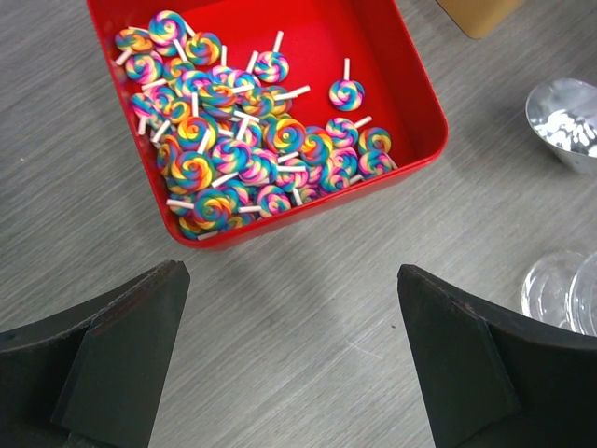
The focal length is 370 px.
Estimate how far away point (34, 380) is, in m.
0.06
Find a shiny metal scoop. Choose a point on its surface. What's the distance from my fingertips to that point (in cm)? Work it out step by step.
Where the fingertips would meet: pixel (291, 271), depth ≈ 14.9 cm
Shiny metal scoop: pixel (562, 105), depth ≈ 26.5 cm
Forward = object depth - fingertip depth = 26.5 - 14.9 = 11.6 cm
Right of the fingertips ≈ 19.6 cm
Down from the fingertips ≈ -10.7 cm
Straight-line distance = sqrt(forward^2 + right^2 + down^2) = sqrt(11.6^2 + 19.6^2 + (-10.7)^2) = 25.2 cm
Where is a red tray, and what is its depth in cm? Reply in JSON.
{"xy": [326, 32], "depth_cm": 28.7}
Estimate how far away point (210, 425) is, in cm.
25.2
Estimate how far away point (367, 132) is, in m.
0.27
